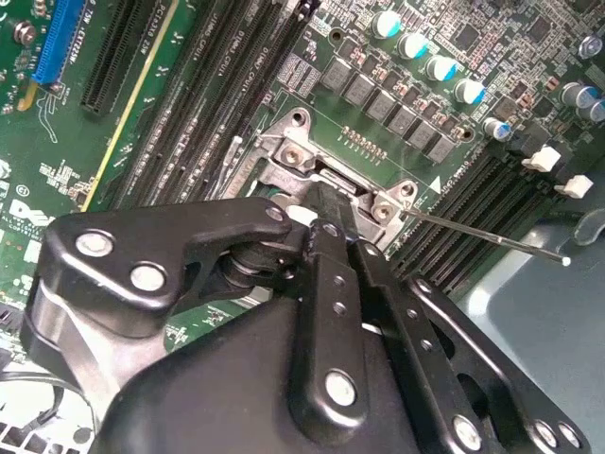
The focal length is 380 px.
Depth estimate for the surface at (302,426), please. Reply in plain English.
Roughly 6 cm.
Could you work out the distance between the surface at (272,428) and the surface at (521,183)? Reply in plain English.
About 15 cm apart.
Check whether the distance from the camera to the surface at (521,183) exceeds 30 cm.
no
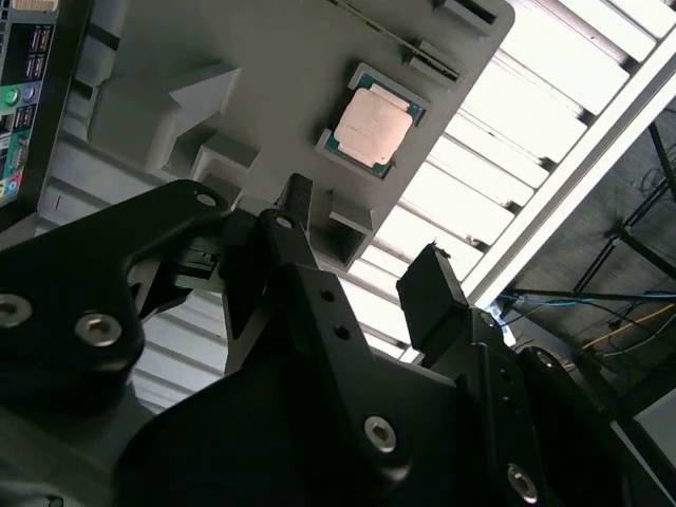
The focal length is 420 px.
Depth estimate for the surface at (182,343), please. Reply in plain English.
Roughly 39 cm.
Could you work out the distance between the surface at (93,41) and the surface at (182,343)? Reply in plain English.
About 26 cm apart.
Check whether the distance from the camera to the surface at (492,155) exceeds 10 cm.
yes
